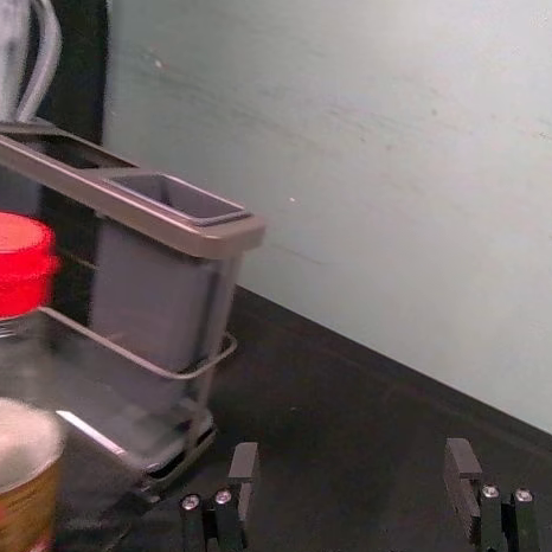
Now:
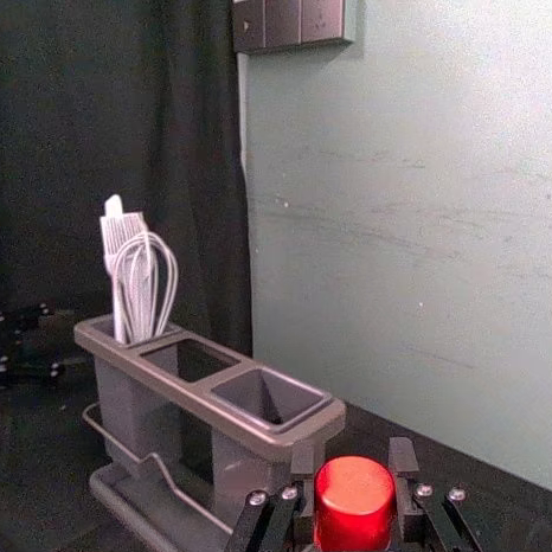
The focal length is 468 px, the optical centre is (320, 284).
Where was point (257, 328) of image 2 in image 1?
hidden
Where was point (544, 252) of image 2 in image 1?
[419, 166]
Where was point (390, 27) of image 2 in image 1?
out of view
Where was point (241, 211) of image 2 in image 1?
[100, 59]
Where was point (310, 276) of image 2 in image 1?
[176, 153]
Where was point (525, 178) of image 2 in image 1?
[417, 89]
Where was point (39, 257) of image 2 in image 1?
out of view
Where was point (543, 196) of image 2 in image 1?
[429, 110]
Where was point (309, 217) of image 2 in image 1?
[185, 85]
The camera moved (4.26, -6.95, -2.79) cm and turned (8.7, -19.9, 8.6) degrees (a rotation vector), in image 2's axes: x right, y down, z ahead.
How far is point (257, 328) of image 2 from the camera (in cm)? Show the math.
Match in image 1: hidden, so can't triangulate
Estimated depth ≈ 109.5 cm
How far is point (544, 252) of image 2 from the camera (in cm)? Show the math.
Match in image 1: (419, 166)
Lens distortion: small
Corrected for the turn = (419, 166) rotated by (-8.7, 19.9, -8.6) degrees = (587, 201)
Parallax in y = 201 − 252 = -51 px
Pixels from centre = 201 − 284 = -83 px
Depth = (focal length × move down − pixels from centre × move ahead) ÷ parallax = (468 × (-6.95) − (-83) × (-2.79)) ÷ (-51) = (-3252.6 − 231.57) ÷ (-51) = -3484.17 ÷ (-51) = 68.3 cm
